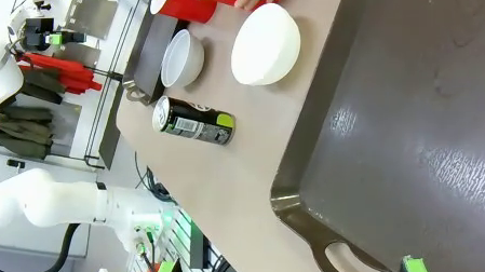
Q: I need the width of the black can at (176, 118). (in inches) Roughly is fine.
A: My estimate is 2 inches.
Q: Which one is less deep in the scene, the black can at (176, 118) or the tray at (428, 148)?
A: Looks like the tray.
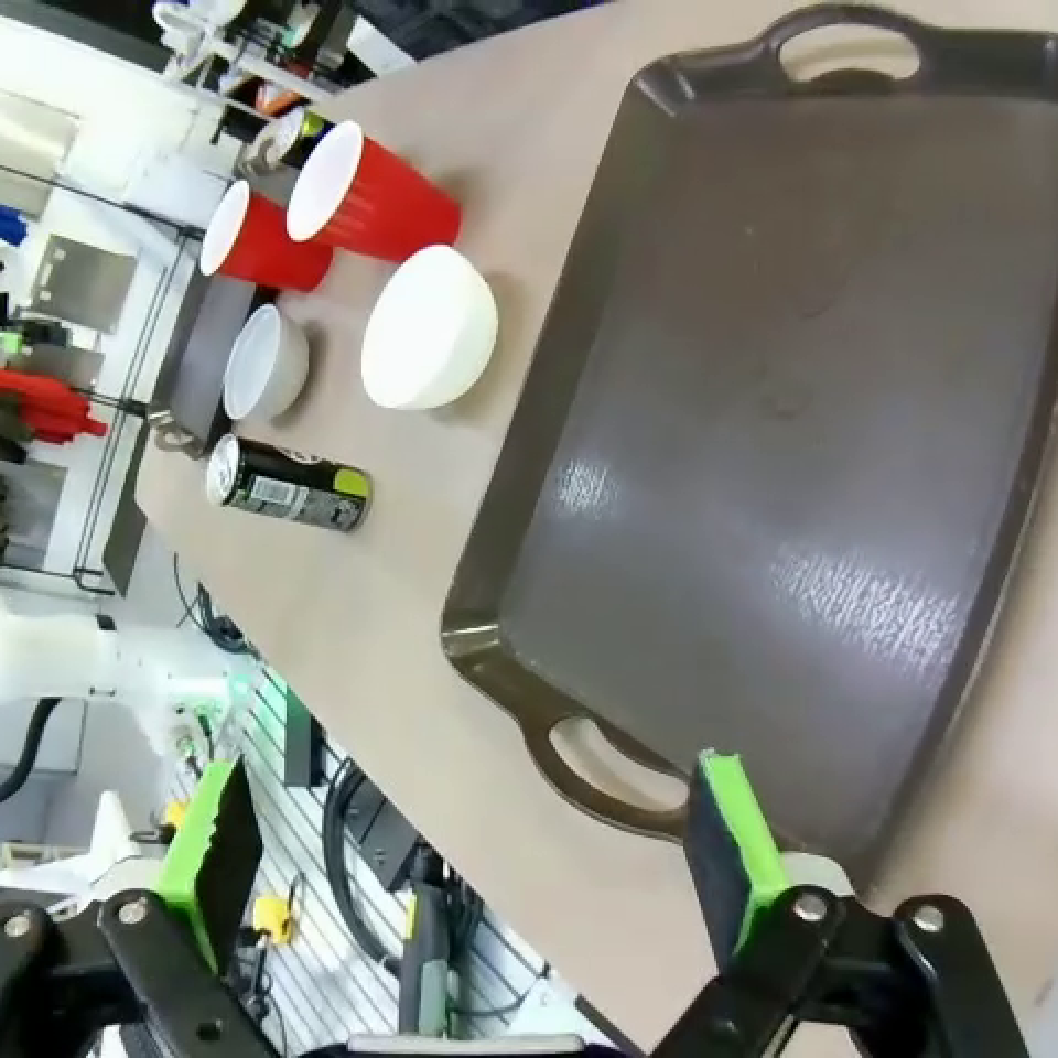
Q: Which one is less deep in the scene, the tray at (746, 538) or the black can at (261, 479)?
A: Looks like the tray.
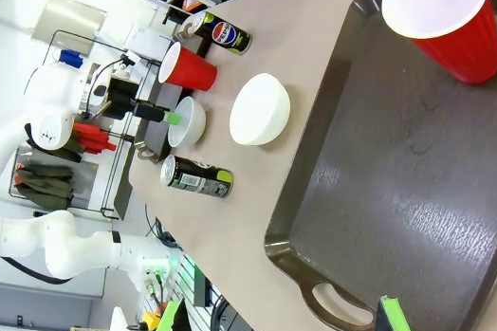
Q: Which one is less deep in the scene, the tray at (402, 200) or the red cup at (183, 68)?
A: Looks like the tray.
